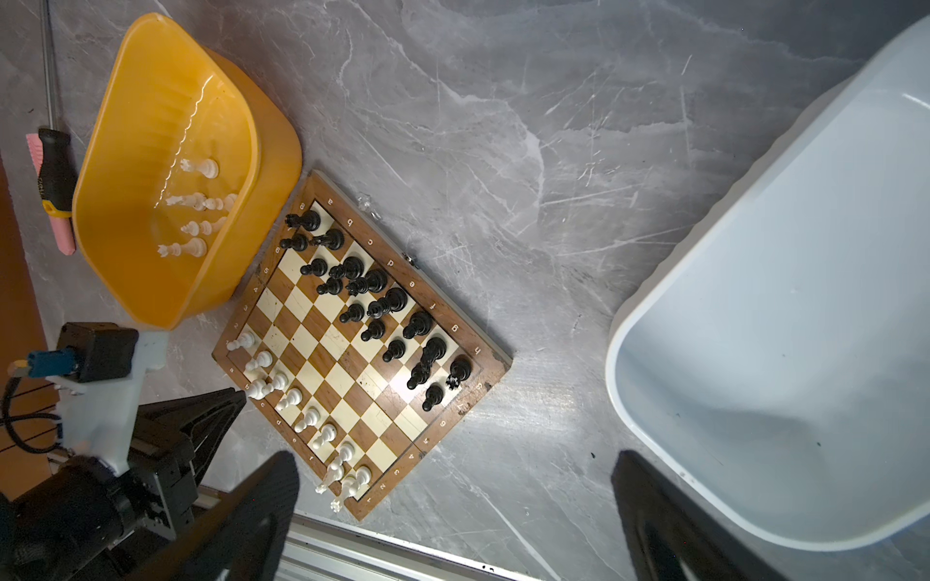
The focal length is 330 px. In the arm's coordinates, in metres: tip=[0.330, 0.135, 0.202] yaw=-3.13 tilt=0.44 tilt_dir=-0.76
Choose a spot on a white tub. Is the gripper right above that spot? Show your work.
White tub: at (754, 352)
Spot straight below the gripper: (522, 307)
Gap right in the image ≈ 0.160 m
Gap up in the image ≈ -0.018 m
Image right, in the arm's axes = (cos(yaw), sin(yaw)) = (cos(-3.13), sin(-3.13)) = (-1.000, -0.012)
Image up, in the arm's axes = (-sin(yaw), cos(yaw)) = (0.012, -1.000)
Move = gap right × image right + gap up × image up = 0.160 × (-1.000, -0.012) + (-0.018) × (0.012, -1.000) = (-0.160, 0.016) m
Goal = tip + move = (0.330, 0.135) + (-0.160, 0.016) = (0.170, 0.151) m
Length of the move = √((-0.160)² + 0.016²) = 0.161 m
Lined up (within 0.02 m)? 0.161 ≥ 0.02, so no
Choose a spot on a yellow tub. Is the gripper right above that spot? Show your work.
Yellow tub: at (151, 125)
Spot straight below the gripper: (522, 307)
Gap right in the image ≈ -0.358 m
Gap up in the image ≈ 0.153 m
Image right, in the arm's axes = (cos(yaw), sin(yaw)) = (cos(-3.13), sin(-3.13)) = (-1.000, -0.012)
Image up, in the arm's axes = (-sin(yaw), cos(yaw)) = (0.012, -1.000)
Move = gap right × image right + gap up × image up = -0.358 × (-1.000, -0.012) + 0.153 × (0.012, -1.000) = (0.360, -0.149) m
Goal = tip + move = (0.330, 0.135) + (0.360, -0.149) = (0.690, -0.014) m
Length of the move = √(0.360² + (-0.149)²) = 0.390 m
Lined up (within 0.02 m)? 0.390 ≥ 0.02, so no
